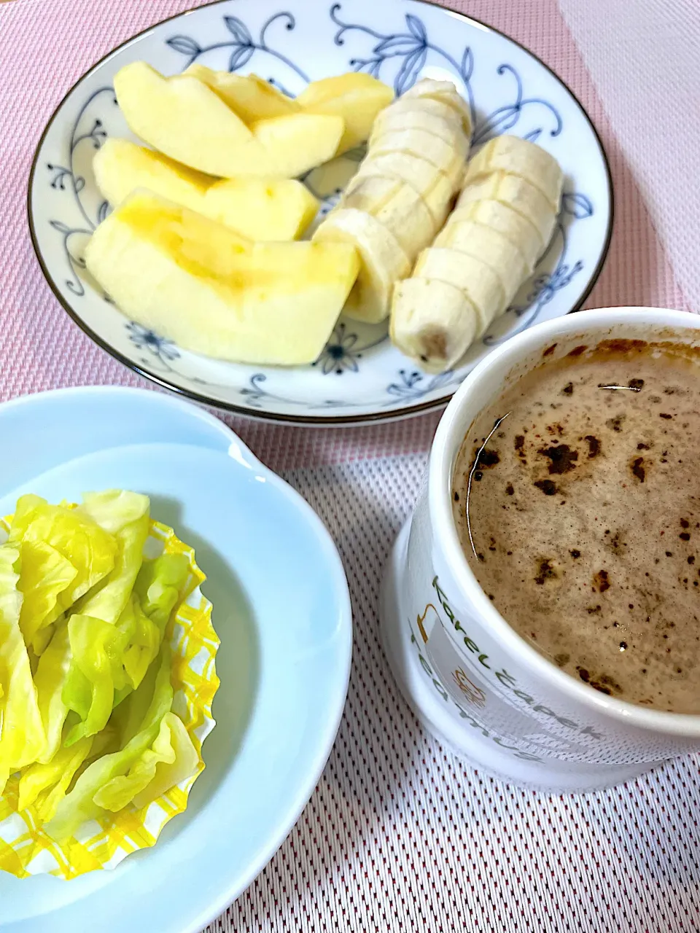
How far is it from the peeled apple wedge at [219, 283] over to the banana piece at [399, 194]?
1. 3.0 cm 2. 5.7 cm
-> 2
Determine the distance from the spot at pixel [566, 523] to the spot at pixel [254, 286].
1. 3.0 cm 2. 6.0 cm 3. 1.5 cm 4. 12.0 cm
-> 4
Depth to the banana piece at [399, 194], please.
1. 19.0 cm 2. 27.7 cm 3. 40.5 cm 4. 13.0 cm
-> 2
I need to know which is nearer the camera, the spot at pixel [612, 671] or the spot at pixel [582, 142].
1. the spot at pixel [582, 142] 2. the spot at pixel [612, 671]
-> 2
